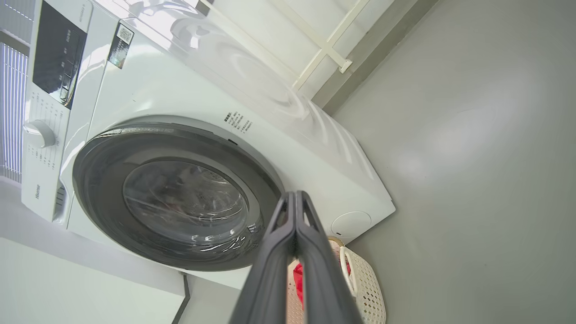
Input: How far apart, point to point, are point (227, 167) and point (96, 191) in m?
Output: 0.262 m.
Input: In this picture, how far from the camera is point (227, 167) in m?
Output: 0.392 m.
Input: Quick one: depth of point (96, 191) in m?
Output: 0.413 m.
